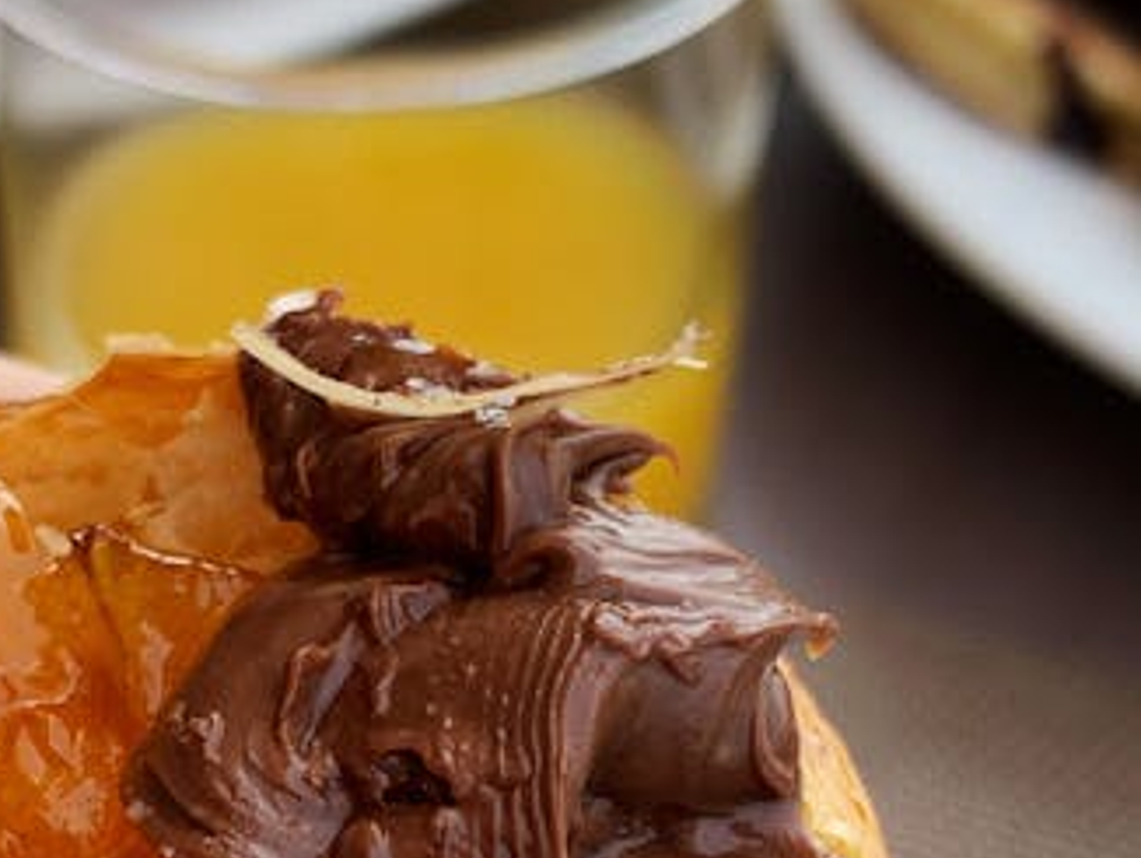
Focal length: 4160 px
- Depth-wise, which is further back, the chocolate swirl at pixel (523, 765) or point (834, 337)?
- point (834, 337)
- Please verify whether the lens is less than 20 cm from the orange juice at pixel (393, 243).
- no
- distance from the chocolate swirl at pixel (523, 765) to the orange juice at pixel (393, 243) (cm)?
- roughly 17.0 cm
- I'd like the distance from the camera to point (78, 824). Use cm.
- roughly 21.9 cm
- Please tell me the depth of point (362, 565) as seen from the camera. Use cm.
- roughly 21.4 cm
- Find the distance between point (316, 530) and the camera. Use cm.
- roughly 21.8 cm
